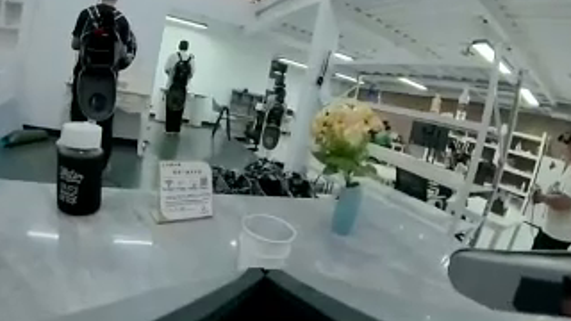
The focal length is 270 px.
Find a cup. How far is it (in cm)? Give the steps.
Pixel: (272, 250)
Endpoints: (239, 241), (291, 241)
Apparent size = 291 − 239 = 52 px
Actual size ≈ 6.7 cm
Depth = focal length × actual size ÷ apparent size = 270 × 6.7 ÷ 52 = 34.8 cm
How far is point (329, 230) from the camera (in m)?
0.605
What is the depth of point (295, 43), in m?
5.564
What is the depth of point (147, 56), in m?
3.180
